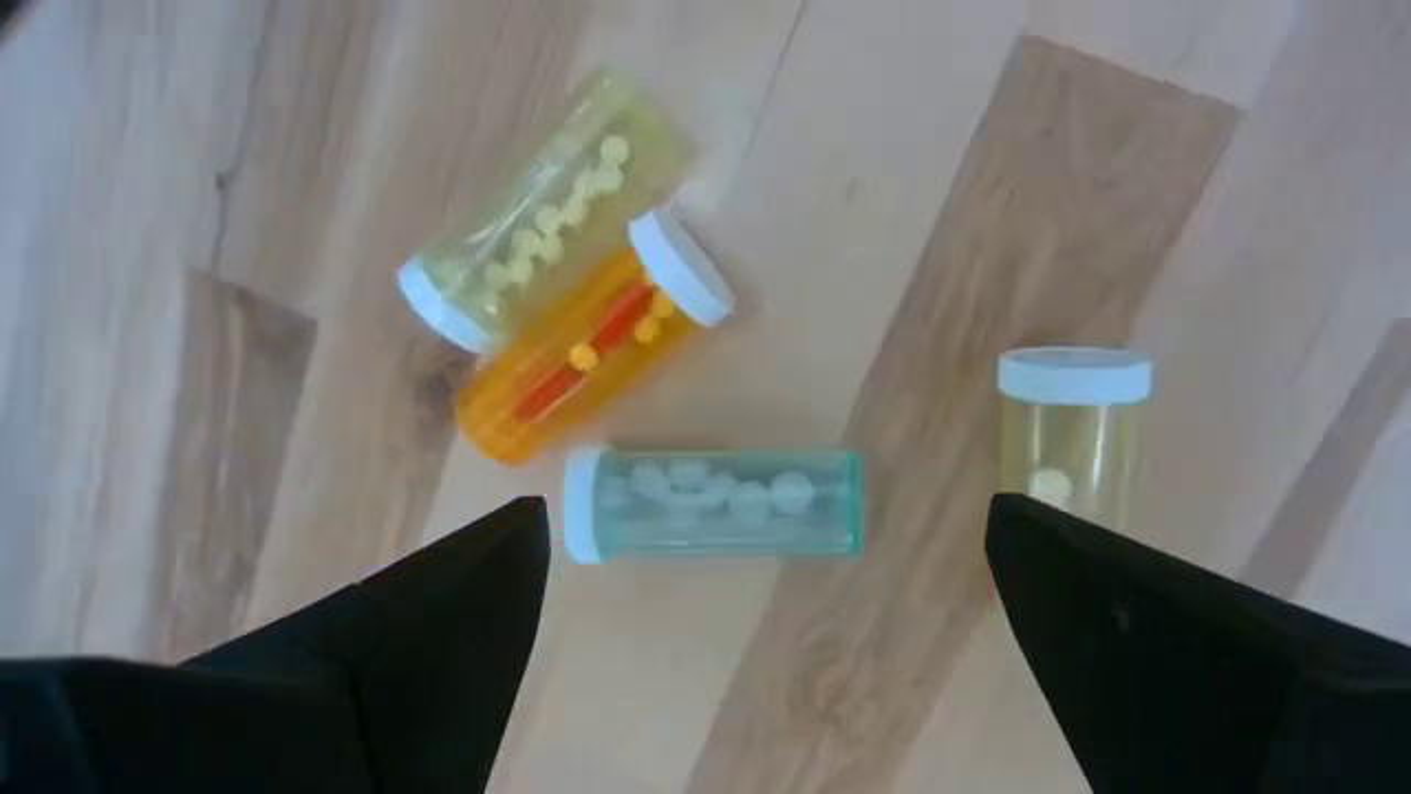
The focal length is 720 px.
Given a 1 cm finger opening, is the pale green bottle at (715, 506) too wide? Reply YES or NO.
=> YES
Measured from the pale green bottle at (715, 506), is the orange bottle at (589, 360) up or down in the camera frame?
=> up
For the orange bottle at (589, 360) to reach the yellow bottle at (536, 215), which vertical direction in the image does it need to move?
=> up
